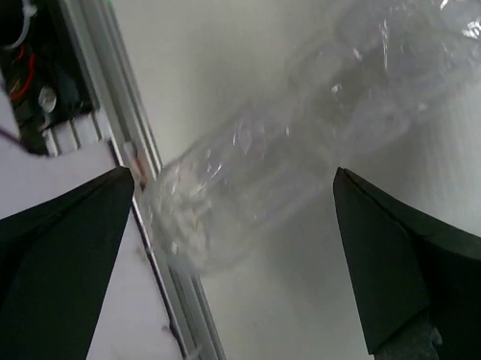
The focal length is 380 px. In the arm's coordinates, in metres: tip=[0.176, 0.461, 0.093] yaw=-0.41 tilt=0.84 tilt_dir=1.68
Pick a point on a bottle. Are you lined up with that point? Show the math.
Bottle: at (435, 23)
Where the gripper would land if lowered vertically: (301, 143)
Gap right in the picture: about 0.063 m
Gap up in the picture: about 0.062 m
Picture right, in the arm's axes = (cos(yaw), sin(yaw)) = (cos(-0.41), sin(-0.41)) = (0.917, -0.399)
Picture up, in the arm's axes = (-sin(yaw), cos(yaw)) = (0.399, 0.917)
Move = gap right * picture right + gap up * picture up = 0.063 * (0.917, -0.399) + 0.062 * (0.399, 0.917) = (0.083, 0.032) m
New position = tip + move = (0.176, 0.461) + (0.083, 0.032) = (0.259, 0.493) m
Distance to move = sqrt(0.083^2 + 0.032^2) = 0.089 m
Lined up (within 0.02 m)? 0.089 >= 0.02, so no
